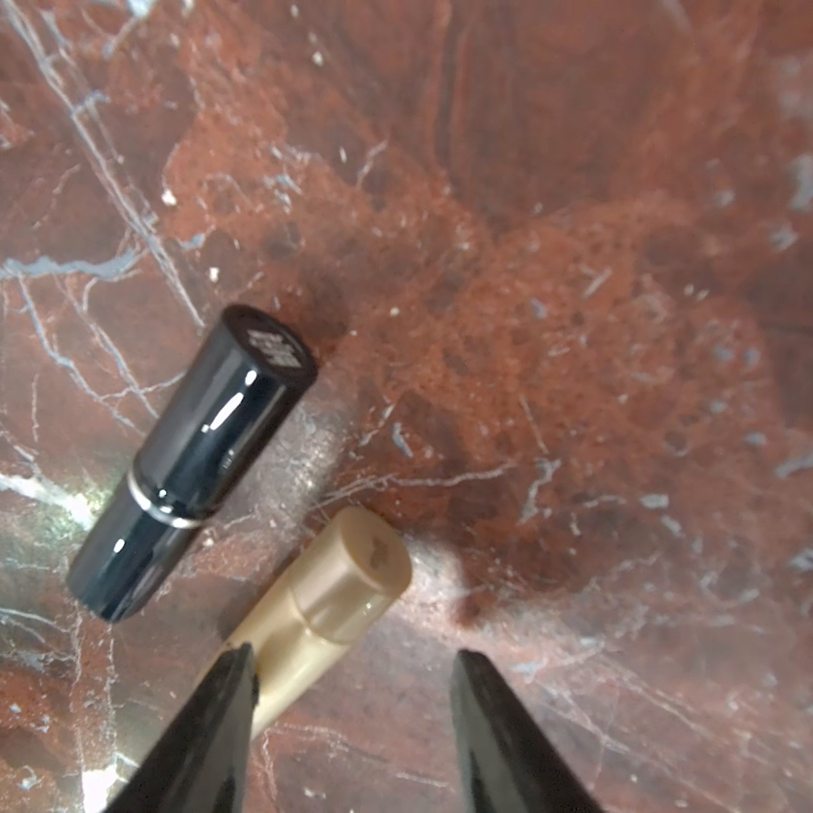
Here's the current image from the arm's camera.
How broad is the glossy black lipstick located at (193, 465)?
18 mm
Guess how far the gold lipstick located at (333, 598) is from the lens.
93 mm
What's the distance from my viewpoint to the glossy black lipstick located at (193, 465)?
83 mm
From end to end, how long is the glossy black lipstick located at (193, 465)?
74 mm
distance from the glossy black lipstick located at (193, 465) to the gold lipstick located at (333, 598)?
38 mm
